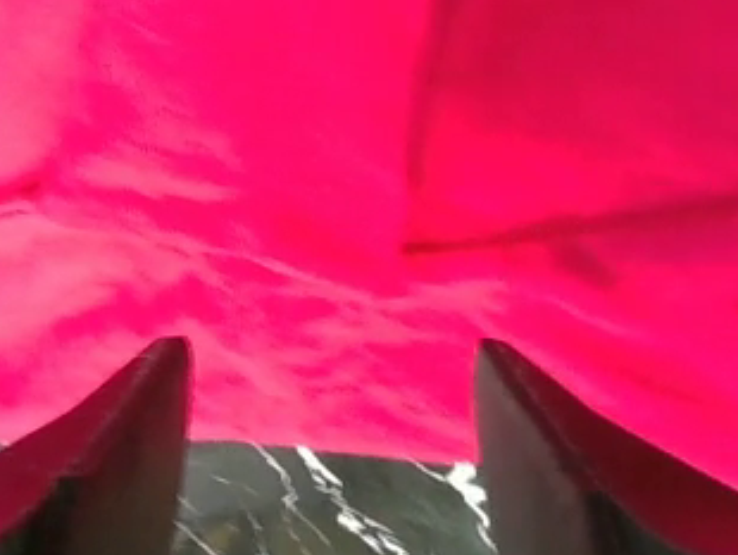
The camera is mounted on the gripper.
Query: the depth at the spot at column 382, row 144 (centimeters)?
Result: Looks like 16.1 centimeters.
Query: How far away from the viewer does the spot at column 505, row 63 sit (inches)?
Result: It's 5.5 inches away.
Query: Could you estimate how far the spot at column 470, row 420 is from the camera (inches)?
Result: It's roughly 7.7 inches from the lens.
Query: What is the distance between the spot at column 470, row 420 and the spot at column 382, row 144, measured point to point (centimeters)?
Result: Roughly 6.6 centimeters.
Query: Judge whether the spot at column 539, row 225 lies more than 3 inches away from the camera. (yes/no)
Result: Yes
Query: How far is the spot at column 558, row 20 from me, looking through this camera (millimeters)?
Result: Depth: 130 millimeters.
